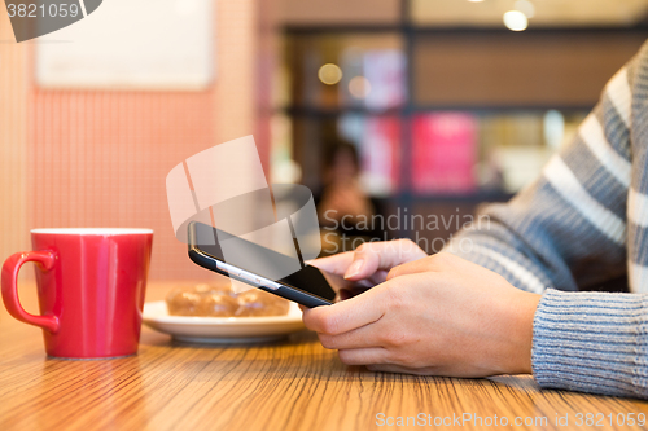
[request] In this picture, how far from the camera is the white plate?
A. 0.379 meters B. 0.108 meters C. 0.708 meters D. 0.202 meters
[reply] C
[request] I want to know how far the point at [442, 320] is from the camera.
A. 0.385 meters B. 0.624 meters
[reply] B
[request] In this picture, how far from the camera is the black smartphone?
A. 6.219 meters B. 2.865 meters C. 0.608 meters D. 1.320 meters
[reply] C
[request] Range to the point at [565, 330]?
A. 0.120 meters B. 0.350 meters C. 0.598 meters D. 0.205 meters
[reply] C
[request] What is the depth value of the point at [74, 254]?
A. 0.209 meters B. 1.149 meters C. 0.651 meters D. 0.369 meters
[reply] C
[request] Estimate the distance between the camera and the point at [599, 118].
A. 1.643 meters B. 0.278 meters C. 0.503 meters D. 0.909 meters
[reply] D
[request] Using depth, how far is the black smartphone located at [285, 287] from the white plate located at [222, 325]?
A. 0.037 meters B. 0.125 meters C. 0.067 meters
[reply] B
